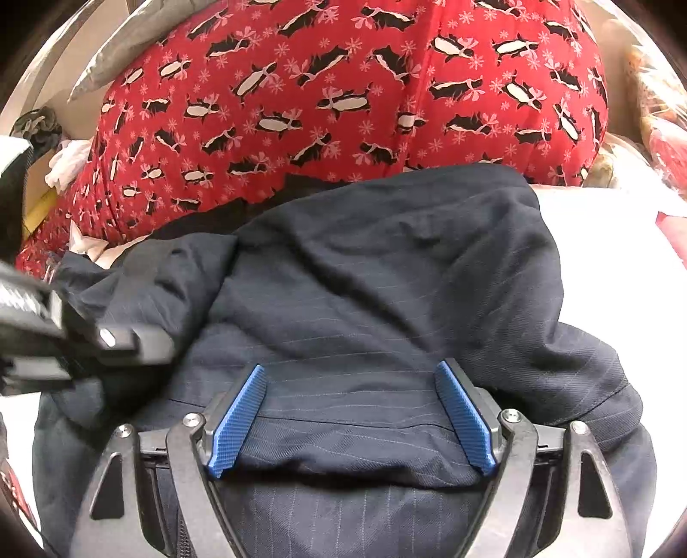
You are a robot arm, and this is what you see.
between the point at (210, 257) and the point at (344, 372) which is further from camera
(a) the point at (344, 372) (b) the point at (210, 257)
(b) the point at (210, 257)
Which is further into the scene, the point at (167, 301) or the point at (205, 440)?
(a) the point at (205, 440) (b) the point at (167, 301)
(b) the point at (167, 301)
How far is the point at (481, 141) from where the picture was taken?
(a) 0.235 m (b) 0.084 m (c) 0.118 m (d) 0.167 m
(a) 0.235 m
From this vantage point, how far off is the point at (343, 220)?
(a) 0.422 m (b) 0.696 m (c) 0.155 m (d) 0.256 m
(c) 0.155 m
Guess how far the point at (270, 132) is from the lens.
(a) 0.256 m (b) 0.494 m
(a) 0.256 m
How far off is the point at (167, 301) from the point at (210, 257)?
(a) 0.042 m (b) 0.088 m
(a) 0.042 m
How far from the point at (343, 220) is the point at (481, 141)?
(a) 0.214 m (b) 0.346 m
(a) 0.214 m
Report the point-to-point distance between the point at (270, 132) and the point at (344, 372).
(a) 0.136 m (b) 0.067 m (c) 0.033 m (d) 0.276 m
(d) 0.276 m
